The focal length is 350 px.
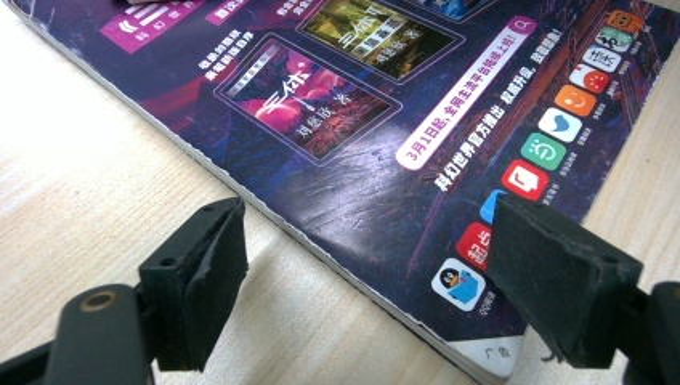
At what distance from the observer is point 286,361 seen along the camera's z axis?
96 millimetres

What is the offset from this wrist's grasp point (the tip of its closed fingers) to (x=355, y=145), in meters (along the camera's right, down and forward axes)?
(-0.005, -0.022, 0.003)

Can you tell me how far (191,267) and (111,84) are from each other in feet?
0.380

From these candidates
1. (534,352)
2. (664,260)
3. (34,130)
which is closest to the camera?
(534,352)

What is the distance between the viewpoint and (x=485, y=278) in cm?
9.1

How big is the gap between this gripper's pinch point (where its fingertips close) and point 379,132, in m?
0.028

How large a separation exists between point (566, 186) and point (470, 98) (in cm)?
4.8

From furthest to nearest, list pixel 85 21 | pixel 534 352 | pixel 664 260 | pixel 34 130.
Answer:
1. pixel 85 21
2. pixel 34 130
3. pixel 664 260
4. pixel 534 352

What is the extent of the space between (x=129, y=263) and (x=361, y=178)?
0.079 meters

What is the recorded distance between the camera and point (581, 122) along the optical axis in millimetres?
131

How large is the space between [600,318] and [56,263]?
0.146 m

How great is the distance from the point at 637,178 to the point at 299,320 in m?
0.129

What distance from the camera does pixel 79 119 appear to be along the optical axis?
0.463 feet

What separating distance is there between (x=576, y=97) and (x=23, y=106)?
0.228 meters

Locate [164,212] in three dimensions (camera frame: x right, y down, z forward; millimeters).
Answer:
(-60, 7, 120)

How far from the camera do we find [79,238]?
11.5 centimetres

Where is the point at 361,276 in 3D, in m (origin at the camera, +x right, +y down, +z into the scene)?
(0.007, 0.025, 0.104)

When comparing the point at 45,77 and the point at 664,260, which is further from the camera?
the point at 45,77

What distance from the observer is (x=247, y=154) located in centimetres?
12.4

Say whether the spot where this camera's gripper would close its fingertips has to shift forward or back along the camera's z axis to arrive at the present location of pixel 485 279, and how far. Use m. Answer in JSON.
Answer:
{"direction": "back", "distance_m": 0.022}

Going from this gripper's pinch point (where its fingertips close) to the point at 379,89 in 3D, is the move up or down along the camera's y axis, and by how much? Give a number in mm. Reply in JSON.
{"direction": "up", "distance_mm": 48}

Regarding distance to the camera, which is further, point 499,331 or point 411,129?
point 411,129

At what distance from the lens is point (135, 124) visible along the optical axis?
0.458 ft

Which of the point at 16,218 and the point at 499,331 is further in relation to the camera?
the point at 16,218

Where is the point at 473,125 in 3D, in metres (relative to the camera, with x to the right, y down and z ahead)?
(0.051, -0.025, 0.131)

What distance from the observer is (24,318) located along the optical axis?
0.103 meters

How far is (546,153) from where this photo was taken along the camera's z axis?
12.5 centimetres
